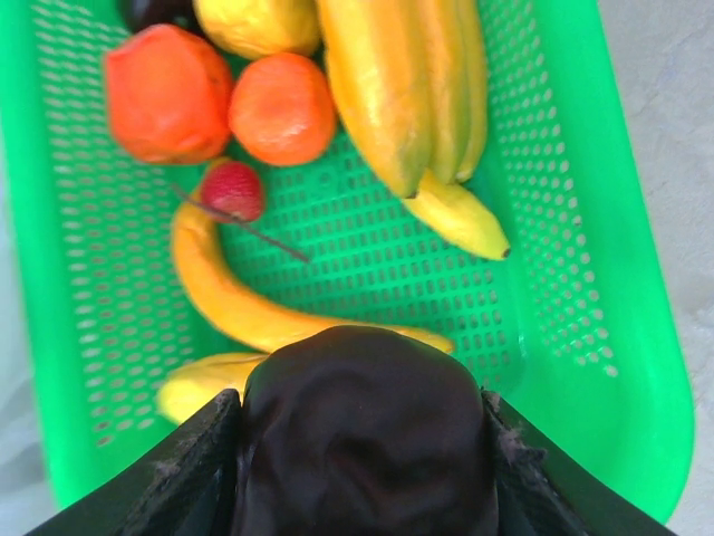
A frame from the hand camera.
Euclidean the red fruit at 231,189–the banana at 447,207: 121 mm
the red fruit - width: 35 mm
